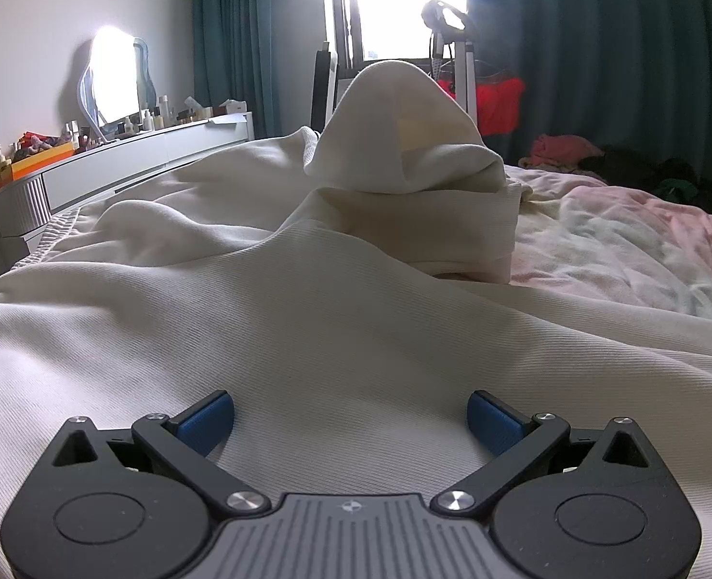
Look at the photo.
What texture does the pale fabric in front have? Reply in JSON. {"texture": "finely ribbed"}
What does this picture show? A gripper's view of a bedroom, with a pale garment spread over a bed in front and a white dressing table with a mirror behind it.
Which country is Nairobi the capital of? Kenya
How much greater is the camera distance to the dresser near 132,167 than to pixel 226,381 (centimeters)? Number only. 85
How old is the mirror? Can't tell from a photo.
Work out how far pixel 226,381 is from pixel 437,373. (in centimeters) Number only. 9
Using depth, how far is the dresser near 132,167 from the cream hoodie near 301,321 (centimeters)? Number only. 118
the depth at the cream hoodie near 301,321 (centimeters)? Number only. 17
